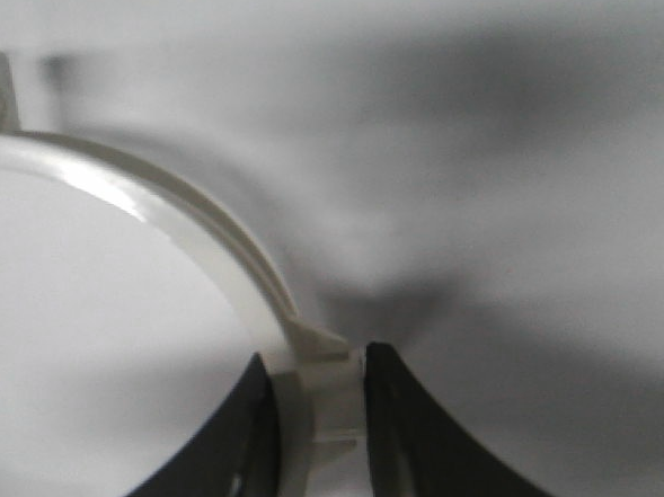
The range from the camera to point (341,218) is 5.0 in.
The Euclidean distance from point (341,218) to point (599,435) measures 3.1 in.
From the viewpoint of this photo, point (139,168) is 4.0 in away.
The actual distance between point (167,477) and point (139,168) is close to 2.2 in.
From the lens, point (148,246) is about 5.1 in away.
